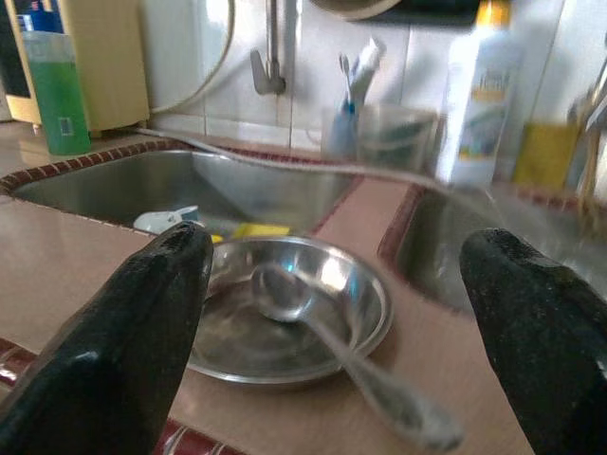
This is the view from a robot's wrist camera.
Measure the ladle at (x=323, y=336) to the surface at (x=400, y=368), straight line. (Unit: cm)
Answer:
4.5 centimetres
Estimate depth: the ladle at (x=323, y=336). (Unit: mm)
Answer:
217 millimetres
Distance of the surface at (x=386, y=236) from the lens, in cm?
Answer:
37.1 centimetres
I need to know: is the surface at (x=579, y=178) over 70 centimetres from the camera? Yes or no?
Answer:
no
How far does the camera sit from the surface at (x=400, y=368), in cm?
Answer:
21.1 centimetres
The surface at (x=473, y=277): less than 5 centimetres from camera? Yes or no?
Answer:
no
